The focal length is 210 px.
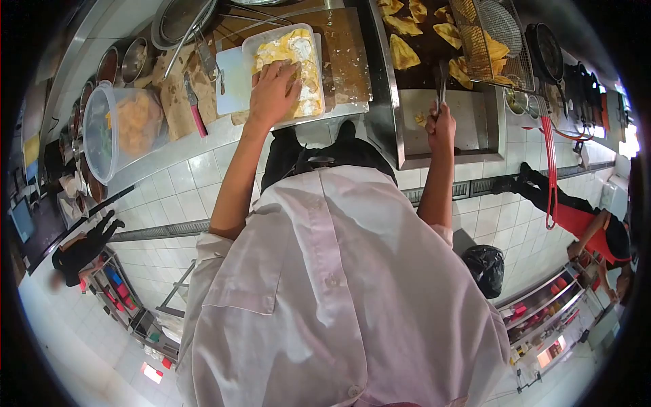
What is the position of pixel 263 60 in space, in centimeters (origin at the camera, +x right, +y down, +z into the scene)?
(-15.2, -34.5, 40.1)

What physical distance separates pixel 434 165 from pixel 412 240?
0.280 meters

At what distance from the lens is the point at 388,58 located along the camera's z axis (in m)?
0.415

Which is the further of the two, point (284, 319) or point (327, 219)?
point (327, 219)

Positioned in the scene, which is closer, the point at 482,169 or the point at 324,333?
the point at 324,333

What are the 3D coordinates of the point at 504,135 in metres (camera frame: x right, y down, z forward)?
(0.574, -0.219, 0.457)

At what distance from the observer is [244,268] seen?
21.5 cm

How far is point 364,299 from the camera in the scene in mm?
177

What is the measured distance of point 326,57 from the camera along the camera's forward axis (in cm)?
41.9

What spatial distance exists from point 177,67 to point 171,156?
0.995 ft

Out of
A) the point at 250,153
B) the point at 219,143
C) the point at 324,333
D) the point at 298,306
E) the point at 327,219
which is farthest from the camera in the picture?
the point at 219,143

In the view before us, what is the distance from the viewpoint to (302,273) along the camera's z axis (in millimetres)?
208

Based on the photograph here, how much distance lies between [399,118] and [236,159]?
40.3cm

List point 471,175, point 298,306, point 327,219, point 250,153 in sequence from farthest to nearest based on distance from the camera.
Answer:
point 471,175, point 250,153, point 327,219, point 298,306

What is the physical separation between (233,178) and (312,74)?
286 millimetres

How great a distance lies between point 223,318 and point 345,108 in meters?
0.492

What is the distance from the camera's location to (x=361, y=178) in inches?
11.60

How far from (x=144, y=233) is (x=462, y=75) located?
301.7cm

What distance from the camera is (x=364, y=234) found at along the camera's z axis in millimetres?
238

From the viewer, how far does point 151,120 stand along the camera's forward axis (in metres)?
0.436

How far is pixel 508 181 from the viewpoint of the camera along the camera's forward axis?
52.10 inches

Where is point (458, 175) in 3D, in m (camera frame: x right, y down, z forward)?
(0.989, -0.210, 1.313)
